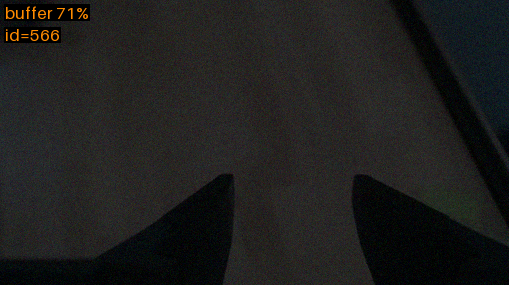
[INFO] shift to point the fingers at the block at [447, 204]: right by 20.3 cm and down by 15.5 cm
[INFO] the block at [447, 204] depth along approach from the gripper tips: 23.6 cm
